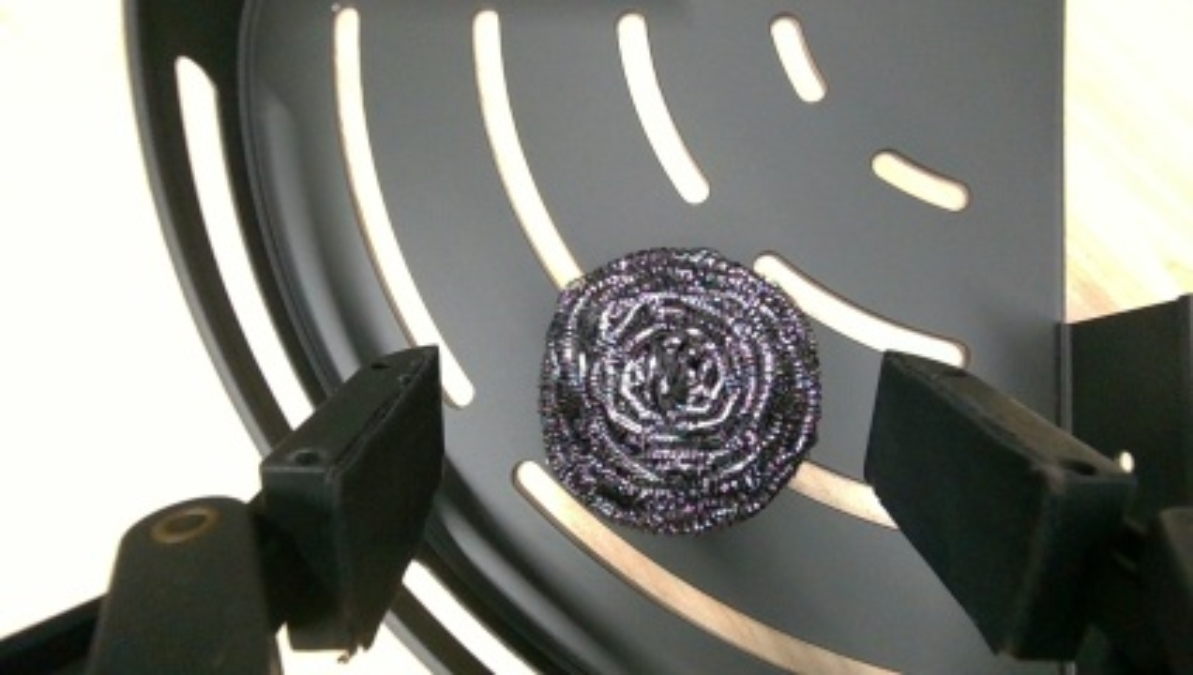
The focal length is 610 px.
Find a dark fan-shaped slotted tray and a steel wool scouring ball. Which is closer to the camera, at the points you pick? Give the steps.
Dark fan-shaped slotted tray: at (913, 85), depth ≈ 15.5 cm
Steel wool scouring ball: at (682, 389), depth ≈ 11.4 cm
Compare the depths: 11.4 < 15.5
Closer: steel wool scouring ball
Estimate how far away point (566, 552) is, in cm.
15.1
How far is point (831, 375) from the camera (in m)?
0.15
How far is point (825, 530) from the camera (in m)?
0.15
